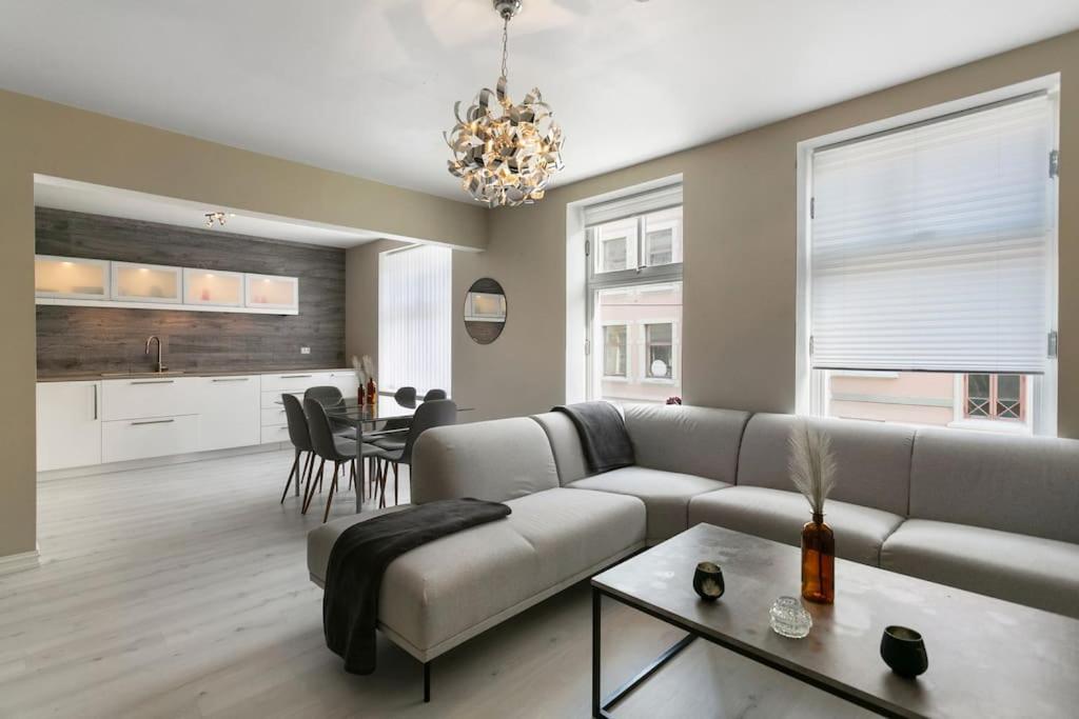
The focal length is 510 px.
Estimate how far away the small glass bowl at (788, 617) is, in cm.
143.8
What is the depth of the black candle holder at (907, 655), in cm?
123.4
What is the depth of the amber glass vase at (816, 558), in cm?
160.7
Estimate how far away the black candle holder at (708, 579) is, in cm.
161.3
